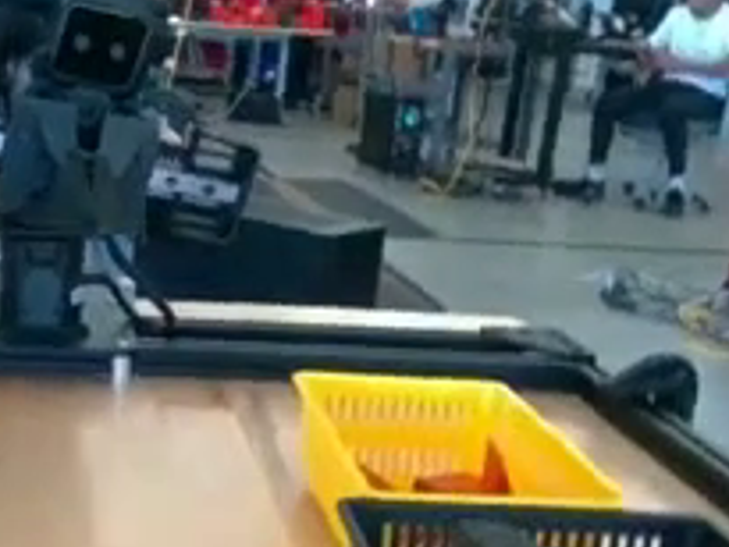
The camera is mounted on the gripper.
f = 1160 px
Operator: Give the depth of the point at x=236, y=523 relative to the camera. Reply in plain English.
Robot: The distance between the lens and the point at x=236, y=523 is 550 millimetres.
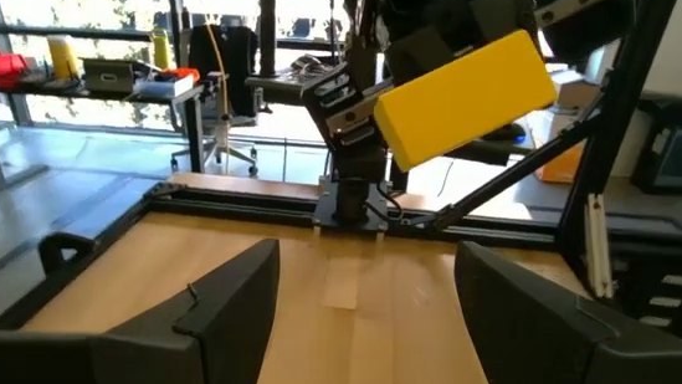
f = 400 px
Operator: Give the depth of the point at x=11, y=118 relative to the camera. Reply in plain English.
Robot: The distance between the lens and the point at x=11, y=118 is 3624 millimetres.
